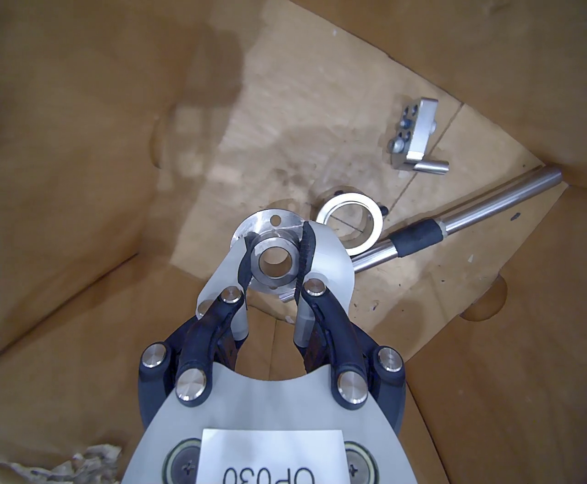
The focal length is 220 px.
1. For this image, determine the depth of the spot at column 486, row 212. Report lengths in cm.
It's 14.4 centimetres away.
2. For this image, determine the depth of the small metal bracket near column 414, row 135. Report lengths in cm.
It's 12.4 centimetres away.
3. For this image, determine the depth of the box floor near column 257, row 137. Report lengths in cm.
It's 15.3 centimetres away.
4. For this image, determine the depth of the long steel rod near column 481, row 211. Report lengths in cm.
It's 14.5 centimetres away.
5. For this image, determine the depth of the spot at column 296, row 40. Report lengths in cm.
It's 12.9 centimetres away.
